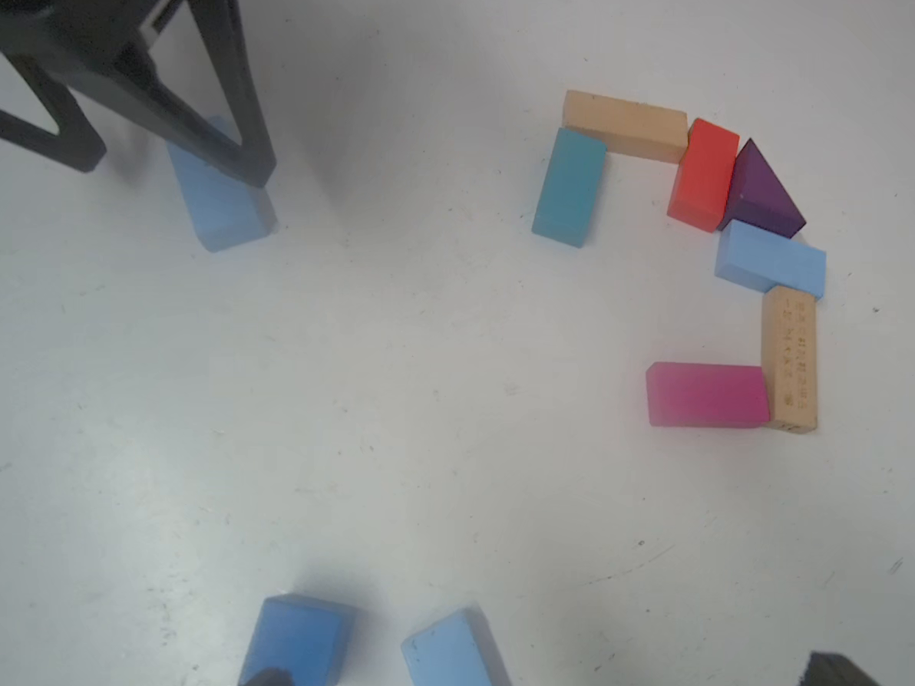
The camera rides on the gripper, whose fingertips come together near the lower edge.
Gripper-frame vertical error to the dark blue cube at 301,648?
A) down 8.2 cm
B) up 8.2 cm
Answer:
A) down 8.2 cm
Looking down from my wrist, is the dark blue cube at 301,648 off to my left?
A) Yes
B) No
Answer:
A) Yes
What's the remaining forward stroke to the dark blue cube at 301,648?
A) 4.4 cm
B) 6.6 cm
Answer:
B) 6.6 cm
